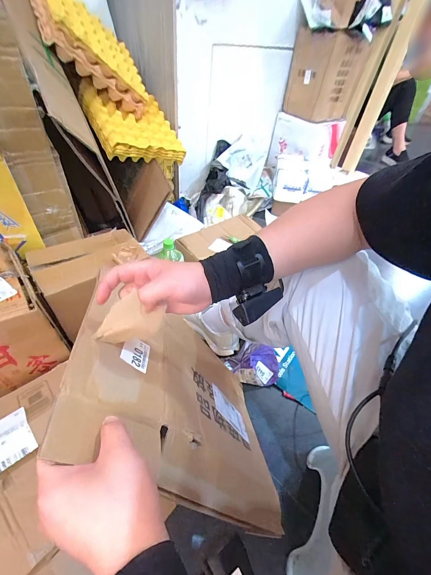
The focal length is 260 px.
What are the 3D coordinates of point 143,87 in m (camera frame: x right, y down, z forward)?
(-0.260, -0.693, 1.025)

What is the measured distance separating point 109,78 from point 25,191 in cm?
51.6

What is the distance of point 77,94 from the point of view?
0.941m

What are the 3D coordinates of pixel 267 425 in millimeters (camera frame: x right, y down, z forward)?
(142, 387, 649)

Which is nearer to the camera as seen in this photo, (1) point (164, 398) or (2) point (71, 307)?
(1) point (164, 398)

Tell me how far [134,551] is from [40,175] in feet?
2.728

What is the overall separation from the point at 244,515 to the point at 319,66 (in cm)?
146.6

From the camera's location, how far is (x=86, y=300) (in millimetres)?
652

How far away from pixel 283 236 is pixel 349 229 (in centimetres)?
8.5

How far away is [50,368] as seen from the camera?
0.620 metres

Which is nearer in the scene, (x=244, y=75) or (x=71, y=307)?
(x=71, y=307)

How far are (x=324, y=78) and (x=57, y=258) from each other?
1234 mm

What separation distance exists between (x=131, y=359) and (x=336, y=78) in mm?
1382

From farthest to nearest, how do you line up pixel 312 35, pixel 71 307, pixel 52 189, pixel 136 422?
pixel 312 35, pixel 52 189, pixel 71 307, pixel 136 422

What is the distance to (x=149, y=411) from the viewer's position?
282mm

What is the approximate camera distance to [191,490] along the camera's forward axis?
0.272 meters

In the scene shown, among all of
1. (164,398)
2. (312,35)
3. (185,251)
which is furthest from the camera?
(312,35)

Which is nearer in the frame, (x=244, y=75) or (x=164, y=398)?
(x=164, y=398)

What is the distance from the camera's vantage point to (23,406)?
0.507m

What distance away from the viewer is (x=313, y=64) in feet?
3.711

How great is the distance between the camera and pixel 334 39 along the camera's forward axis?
108.6 centimetres

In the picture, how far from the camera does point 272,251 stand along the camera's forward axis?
370 mm

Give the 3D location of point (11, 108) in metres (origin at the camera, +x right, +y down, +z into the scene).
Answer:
(-0.463, -0.392, 0.638)
